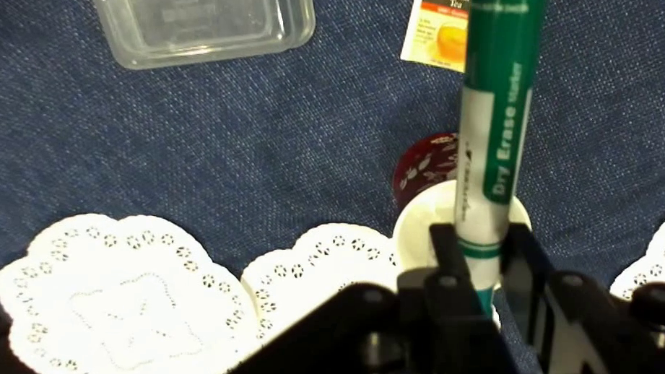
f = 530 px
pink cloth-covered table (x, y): No pink cloth-covered table in view
farther target (the spot at (373, 214), the marker): The spot at (373, 214)
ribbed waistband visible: No
